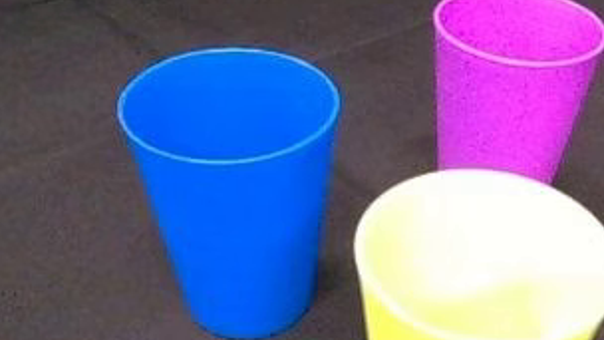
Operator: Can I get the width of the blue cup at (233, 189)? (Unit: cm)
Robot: 5.4 cm
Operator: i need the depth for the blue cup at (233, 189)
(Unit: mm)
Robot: The depth is 215 mm.
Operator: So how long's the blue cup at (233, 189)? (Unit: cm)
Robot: Around 9.6 cm, longest side.
